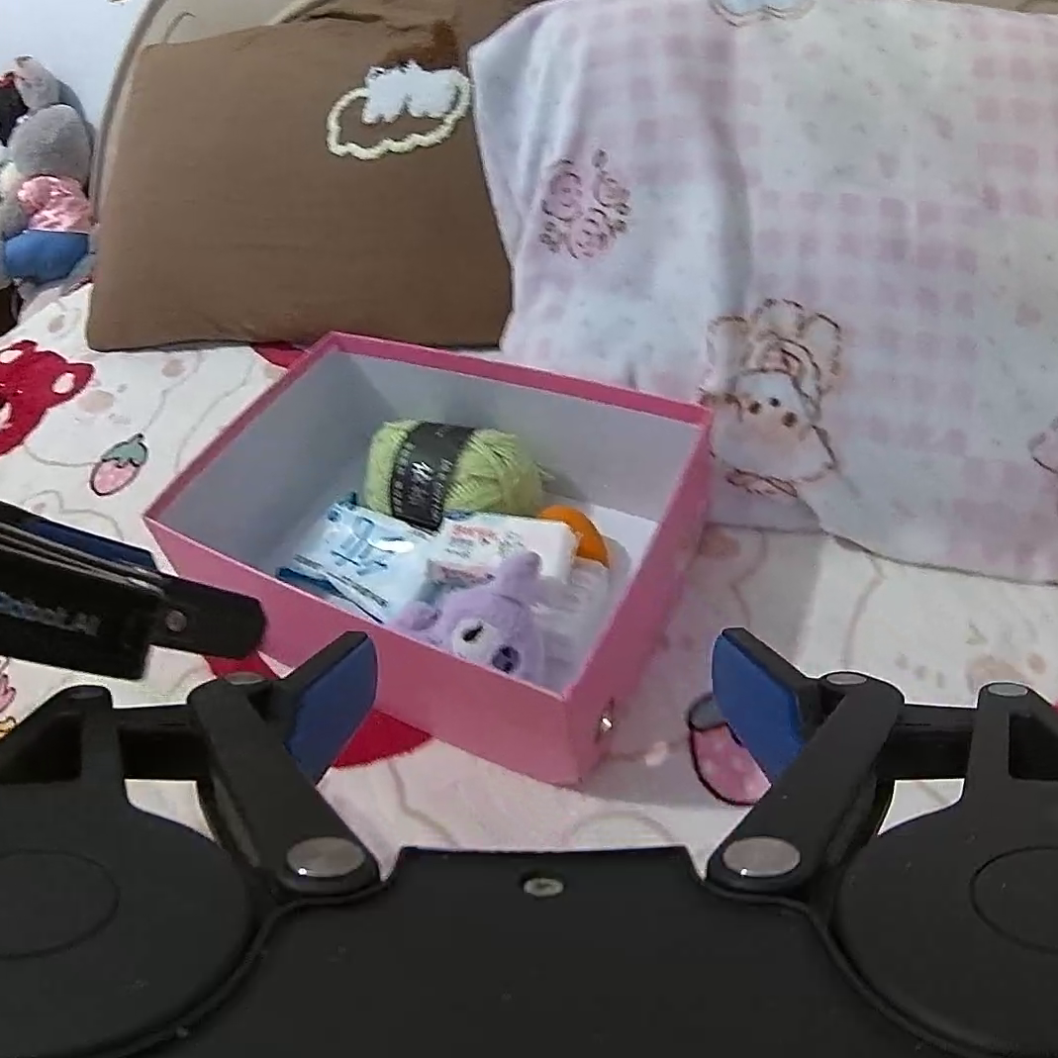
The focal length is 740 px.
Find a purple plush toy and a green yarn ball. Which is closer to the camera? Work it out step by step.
Purple plush toy: pixel (488, 620), depth ≈ 38.7 cm
Green yarn ball: pixel (453, 466), depth ≈ 46.5 cm
Comparison: 38.7 < 46.5
Closer: purple plush toy
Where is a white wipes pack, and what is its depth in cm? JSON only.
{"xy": [518, 545], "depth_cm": 42.9}
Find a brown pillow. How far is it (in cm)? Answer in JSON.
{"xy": [310, 189], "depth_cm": 61.9}
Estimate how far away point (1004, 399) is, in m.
0.388
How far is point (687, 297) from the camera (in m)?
0.463
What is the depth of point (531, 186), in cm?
51.2
